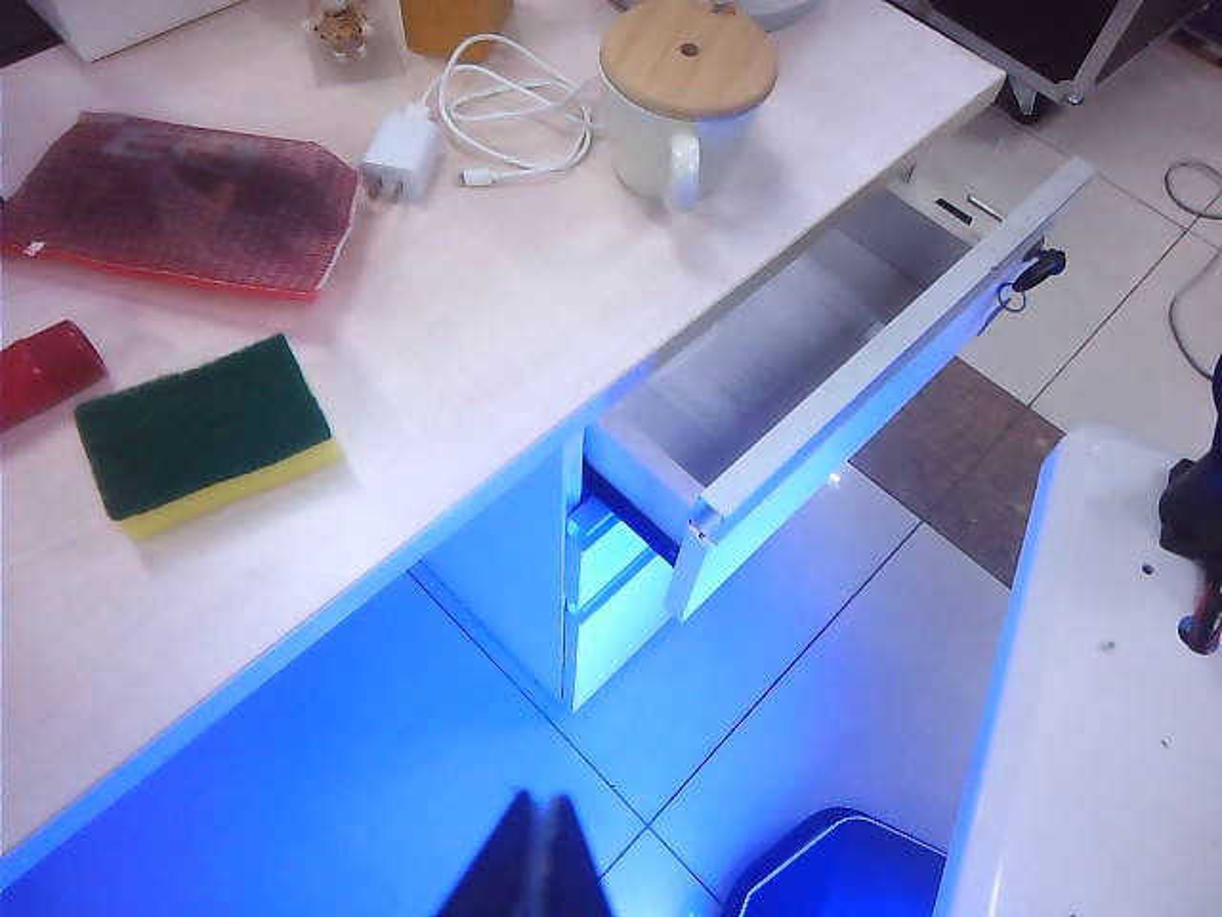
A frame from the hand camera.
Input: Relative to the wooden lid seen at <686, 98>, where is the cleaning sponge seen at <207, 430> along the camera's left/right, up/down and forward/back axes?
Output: Left: 23.2 centimetres; down: 18.8 centimetres; back: 7.2 centimetres.
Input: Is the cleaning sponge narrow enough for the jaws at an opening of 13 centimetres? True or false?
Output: True.
